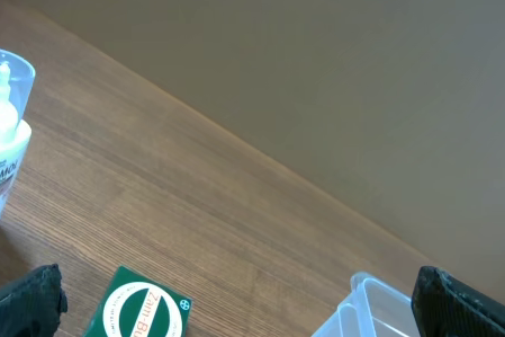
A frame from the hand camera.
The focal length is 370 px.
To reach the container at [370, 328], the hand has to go right.
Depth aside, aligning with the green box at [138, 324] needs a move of 2.6 inches left and 5.1 inches down.
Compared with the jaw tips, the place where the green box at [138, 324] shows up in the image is lower.
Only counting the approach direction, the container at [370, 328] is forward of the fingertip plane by 3.8 inches.
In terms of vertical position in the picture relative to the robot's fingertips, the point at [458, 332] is further down.
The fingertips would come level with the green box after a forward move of 3.6 inches.
